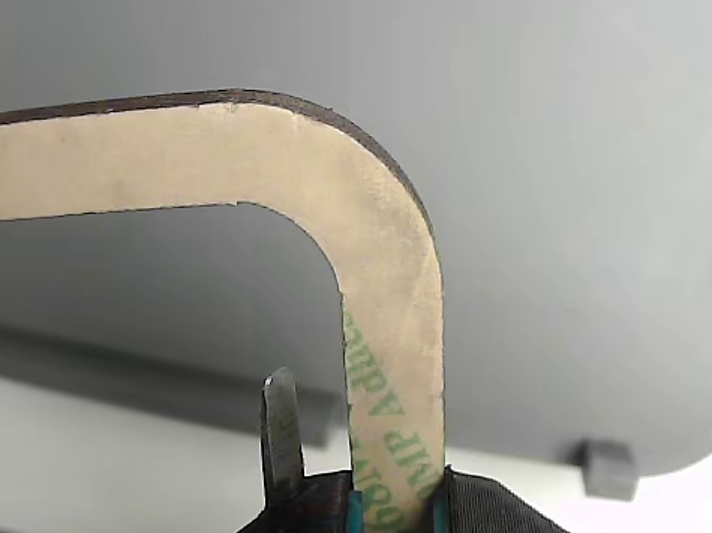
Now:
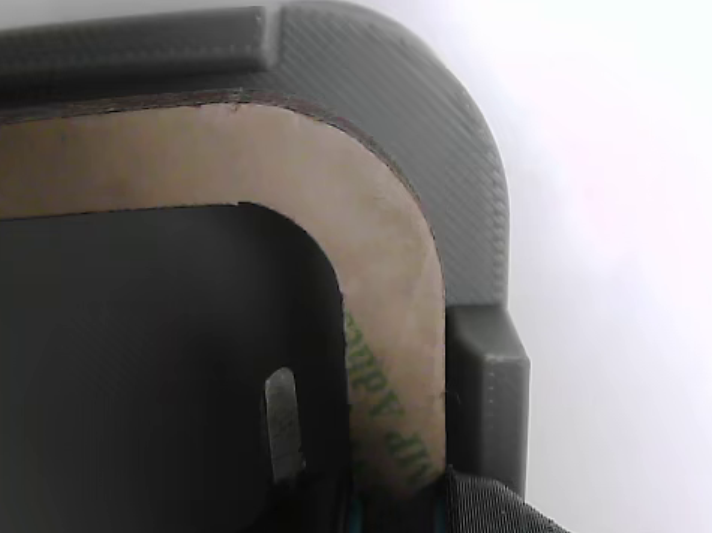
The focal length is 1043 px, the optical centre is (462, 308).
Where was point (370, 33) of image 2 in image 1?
out of view
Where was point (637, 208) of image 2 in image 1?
out of view
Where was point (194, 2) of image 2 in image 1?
out of view
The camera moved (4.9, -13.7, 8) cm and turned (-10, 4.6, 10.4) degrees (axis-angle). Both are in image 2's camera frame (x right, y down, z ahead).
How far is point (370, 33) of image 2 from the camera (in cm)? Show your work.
Same point in image 1: out of view, so can't triangulate
Depth by eye ≈ 13.7 cm
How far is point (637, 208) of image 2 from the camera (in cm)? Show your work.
Same point in image 1: out of view, so can't triangulate
Depth by eye ≈ 20.3 cm
